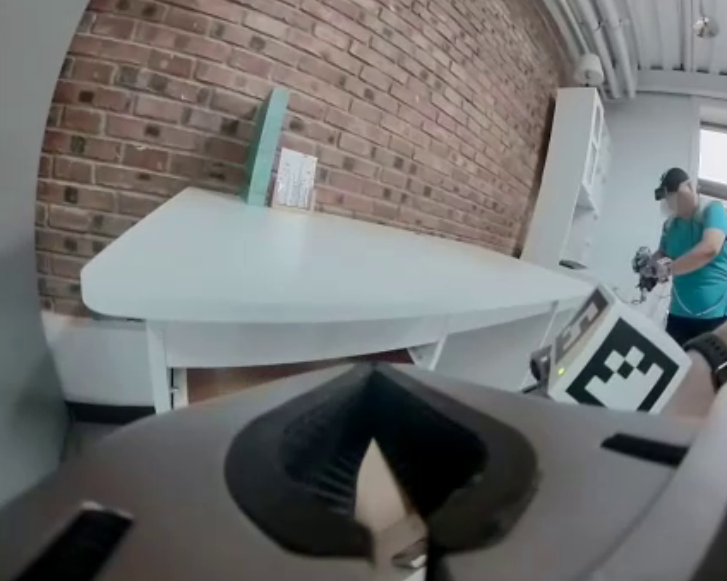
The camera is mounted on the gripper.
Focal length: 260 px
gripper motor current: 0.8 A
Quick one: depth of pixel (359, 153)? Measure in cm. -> That's 71.4 centimetres.
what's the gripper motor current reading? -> The gripper motor current is 0.8 A.
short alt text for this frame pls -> Gripper view of a white desk by a brick wall
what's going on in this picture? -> A wrist or hand-held gripper camera looks over a white desk against a brick wall, with a person in a cap and teal shirt holding a device on the right.
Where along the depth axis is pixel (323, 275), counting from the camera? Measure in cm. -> Approximately 19.6 centimetres.
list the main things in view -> White desk, brick wall, teal upright object, white cabinet, person in cap, marker cube, gripper
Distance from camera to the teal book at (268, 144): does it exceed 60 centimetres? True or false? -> false
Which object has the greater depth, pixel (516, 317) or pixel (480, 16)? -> I'd go with pixel (480, 16).
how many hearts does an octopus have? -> An octopus has three hearts.
